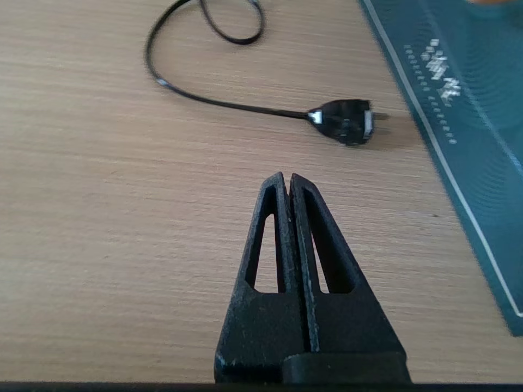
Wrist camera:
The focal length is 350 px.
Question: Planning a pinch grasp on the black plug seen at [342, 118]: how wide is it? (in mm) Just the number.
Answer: 38

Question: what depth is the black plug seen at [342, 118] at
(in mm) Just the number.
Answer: 240

